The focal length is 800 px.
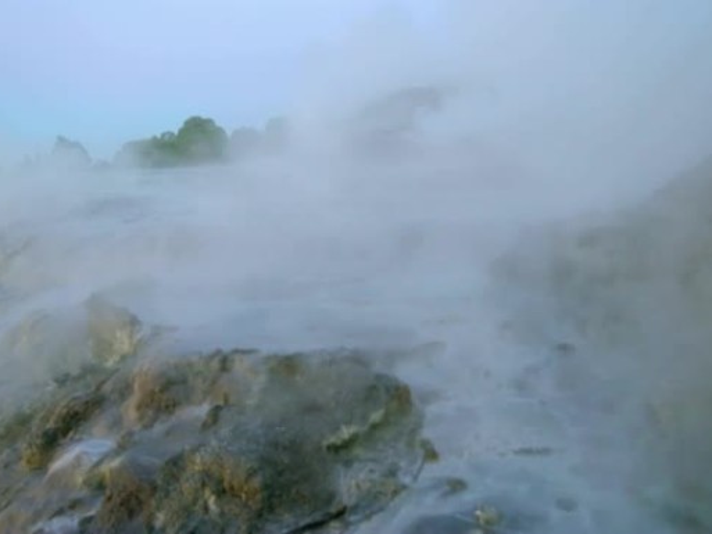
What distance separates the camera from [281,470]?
12.2ft

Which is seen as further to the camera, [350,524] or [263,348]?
[263,348]

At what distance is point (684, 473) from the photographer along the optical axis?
372cm

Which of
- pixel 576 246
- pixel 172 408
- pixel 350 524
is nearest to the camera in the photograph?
pixel 350 524

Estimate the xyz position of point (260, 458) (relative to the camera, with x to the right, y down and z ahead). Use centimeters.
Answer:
(-45, 90, 376)

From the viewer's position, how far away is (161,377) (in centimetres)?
456

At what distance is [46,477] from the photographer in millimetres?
4085

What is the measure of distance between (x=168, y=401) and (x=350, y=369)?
103cm

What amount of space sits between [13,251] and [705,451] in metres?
9.31

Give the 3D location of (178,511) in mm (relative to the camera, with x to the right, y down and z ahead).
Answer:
(-793, 1090, 3557)

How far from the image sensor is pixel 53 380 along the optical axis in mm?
5429

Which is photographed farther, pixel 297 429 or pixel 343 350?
pixel 343 350

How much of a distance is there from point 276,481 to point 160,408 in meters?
1.02

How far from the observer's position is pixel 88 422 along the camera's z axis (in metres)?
4.48

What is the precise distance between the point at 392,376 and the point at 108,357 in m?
2.21

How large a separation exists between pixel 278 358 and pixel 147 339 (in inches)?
49.8

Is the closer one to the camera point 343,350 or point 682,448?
point 682,448

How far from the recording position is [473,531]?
128 inches

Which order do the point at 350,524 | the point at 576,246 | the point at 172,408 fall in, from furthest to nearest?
the point at 576,246 > the point at 172,408 > the point at 350,524

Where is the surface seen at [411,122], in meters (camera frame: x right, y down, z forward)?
(1.21, -3.15, 17.57)

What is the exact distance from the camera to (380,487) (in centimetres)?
368

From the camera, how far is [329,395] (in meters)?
4.32

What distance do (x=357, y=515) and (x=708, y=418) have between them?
6.29 ft
